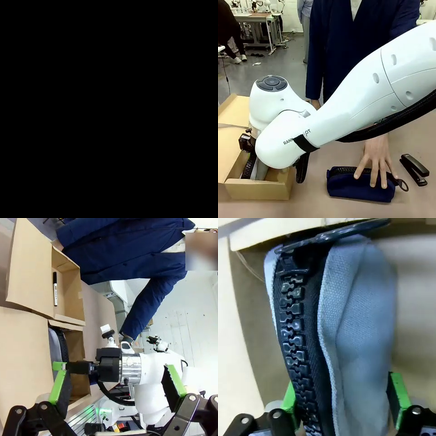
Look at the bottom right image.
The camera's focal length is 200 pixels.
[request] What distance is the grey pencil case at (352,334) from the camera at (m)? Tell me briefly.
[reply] I'd say 0.118 meters.
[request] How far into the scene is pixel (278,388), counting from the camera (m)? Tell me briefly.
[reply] Maybe 0.166 meters.
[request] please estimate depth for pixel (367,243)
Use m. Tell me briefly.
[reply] Estimated at 0.107 meters.
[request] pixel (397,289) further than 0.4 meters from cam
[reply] no
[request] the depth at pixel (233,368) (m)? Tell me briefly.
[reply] It's roughly 0.146 meters from the lens.
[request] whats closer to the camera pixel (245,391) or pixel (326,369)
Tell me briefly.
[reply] The closer one is pixel (326,369).
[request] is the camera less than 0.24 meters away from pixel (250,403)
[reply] yes
